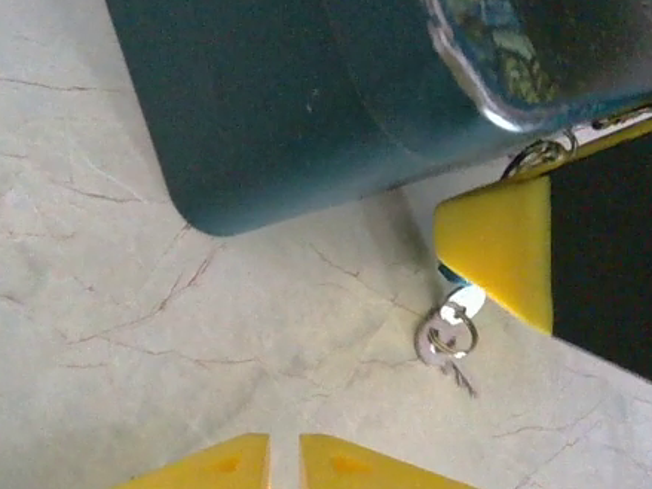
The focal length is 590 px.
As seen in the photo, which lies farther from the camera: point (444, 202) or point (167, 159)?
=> Point (444, 202).
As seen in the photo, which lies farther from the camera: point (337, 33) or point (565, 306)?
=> Point (565, 306).
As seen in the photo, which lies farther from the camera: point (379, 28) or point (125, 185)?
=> Point (125, 185).
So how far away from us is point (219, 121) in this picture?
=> 0.103 metres.
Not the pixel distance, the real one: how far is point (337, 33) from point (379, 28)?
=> 0.007 metres.
